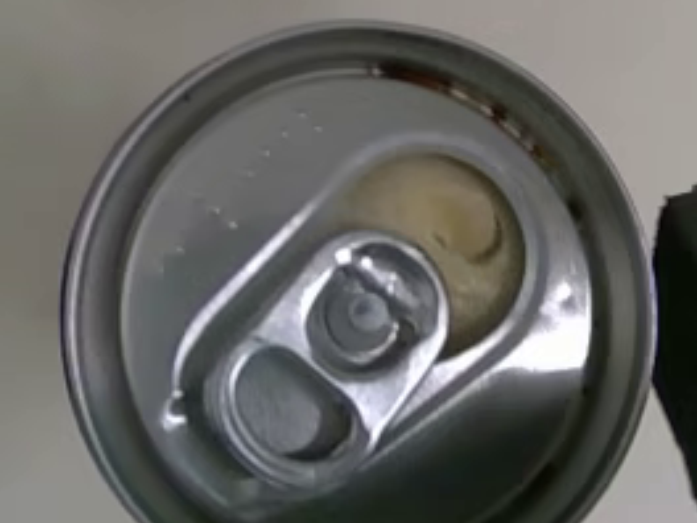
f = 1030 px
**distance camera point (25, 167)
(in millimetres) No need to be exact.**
I'd say 234 mm.

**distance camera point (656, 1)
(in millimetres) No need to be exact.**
I'd say 255 mm.

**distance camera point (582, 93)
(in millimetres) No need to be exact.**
I'd say 252 mm.

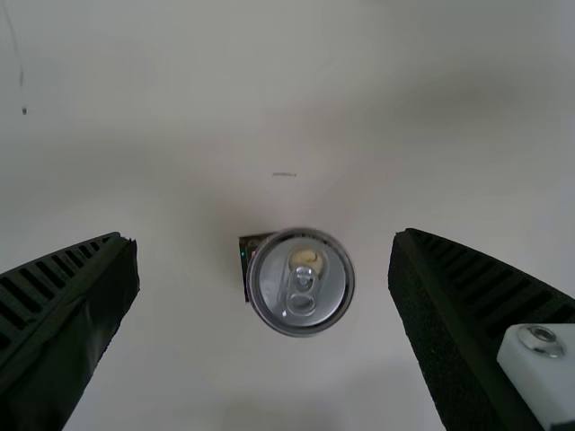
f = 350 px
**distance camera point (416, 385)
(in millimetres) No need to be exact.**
I'd say 319 mm.

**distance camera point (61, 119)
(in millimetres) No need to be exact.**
I'd say 338 mm.

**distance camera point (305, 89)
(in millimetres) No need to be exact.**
I'd say 369 mm.

